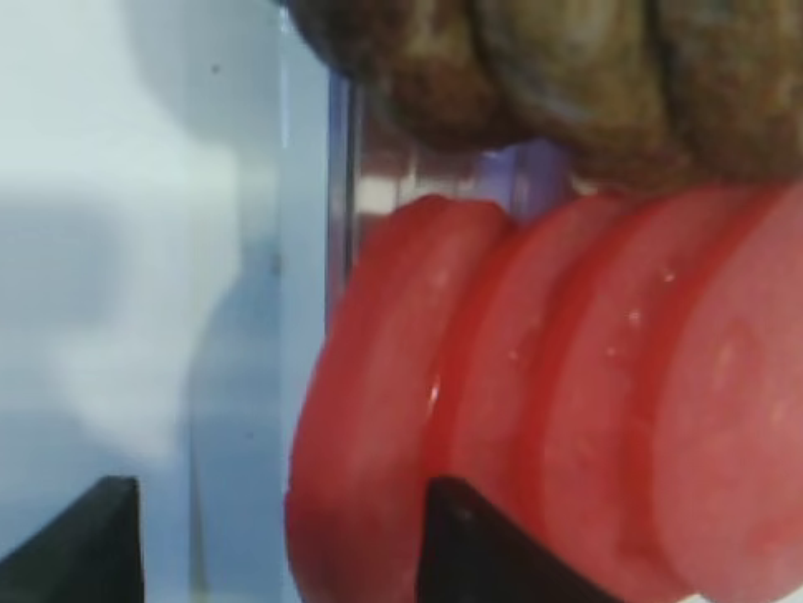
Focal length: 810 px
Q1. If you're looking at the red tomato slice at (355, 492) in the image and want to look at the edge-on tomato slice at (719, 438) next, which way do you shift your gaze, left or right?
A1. right

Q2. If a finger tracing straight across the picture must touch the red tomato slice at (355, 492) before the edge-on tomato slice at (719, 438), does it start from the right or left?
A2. left

